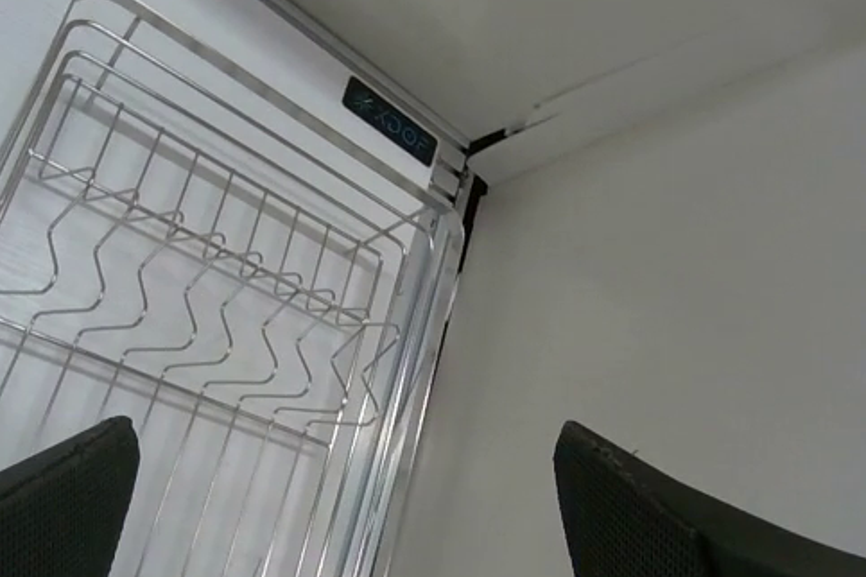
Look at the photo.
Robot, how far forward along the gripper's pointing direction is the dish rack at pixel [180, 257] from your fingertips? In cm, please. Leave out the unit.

30.1

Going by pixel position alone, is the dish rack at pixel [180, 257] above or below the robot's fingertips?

above

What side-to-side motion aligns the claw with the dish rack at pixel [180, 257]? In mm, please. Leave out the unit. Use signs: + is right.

-138

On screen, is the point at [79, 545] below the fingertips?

yes

